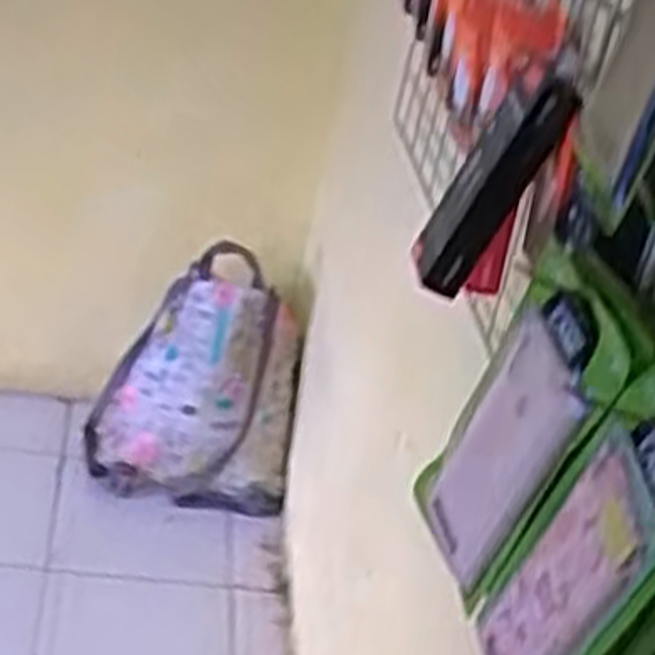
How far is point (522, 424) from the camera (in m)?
0.726
